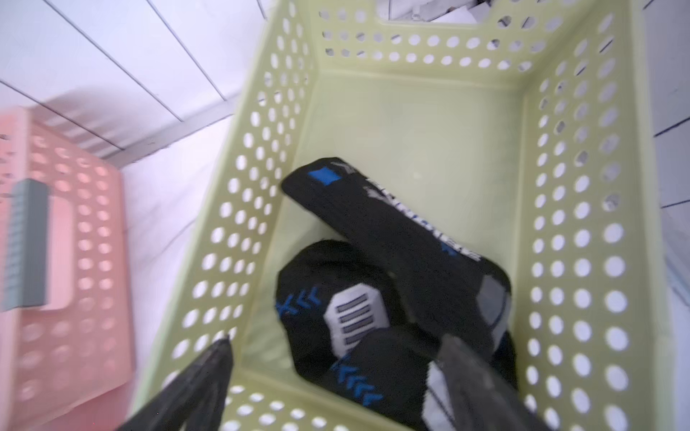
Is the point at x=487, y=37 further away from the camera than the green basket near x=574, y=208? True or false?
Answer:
True.
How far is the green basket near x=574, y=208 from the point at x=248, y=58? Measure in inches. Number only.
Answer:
11.4
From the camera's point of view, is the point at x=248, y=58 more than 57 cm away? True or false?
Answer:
False.
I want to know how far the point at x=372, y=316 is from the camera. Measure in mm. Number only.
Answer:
165
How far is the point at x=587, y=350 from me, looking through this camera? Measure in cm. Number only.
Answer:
11.4
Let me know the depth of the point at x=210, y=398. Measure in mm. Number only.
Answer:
80
